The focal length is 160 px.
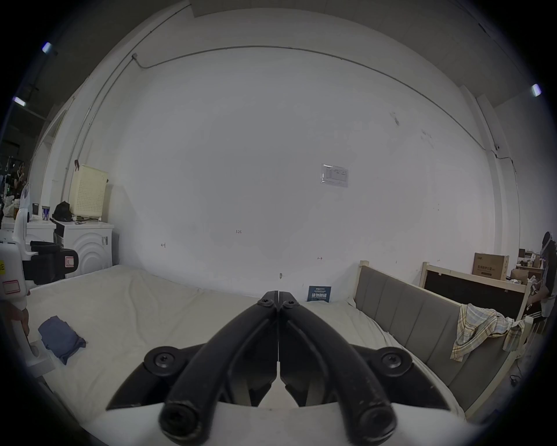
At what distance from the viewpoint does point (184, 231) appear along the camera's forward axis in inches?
45.30

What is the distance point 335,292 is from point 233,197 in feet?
3.482

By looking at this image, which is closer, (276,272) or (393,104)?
(276,272)

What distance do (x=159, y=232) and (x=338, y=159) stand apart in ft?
5.211

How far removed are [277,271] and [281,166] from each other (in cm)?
77.4

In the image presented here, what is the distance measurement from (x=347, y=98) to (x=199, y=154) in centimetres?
147.8

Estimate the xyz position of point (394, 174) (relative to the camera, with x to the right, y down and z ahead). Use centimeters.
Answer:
(106.6, -44.5, 122.2)

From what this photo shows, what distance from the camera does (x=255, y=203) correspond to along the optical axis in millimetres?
1176

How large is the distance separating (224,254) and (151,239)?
690 millimetres

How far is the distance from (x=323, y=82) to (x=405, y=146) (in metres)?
1.052

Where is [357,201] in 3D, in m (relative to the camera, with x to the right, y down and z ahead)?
(0.629, -0.174, 1.203)

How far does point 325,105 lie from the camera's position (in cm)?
121.2

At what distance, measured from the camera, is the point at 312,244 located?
1.180m

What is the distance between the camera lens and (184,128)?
1171mm

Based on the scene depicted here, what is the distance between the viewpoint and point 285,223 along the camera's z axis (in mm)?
1179

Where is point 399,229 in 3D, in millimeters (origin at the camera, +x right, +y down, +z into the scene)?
(1067, 54, 1208)

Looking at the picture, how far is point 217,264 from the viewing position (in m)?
1.148

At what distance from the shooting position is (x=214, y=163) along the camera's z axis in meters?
1.175

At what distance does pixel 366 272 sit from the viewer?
1.011m
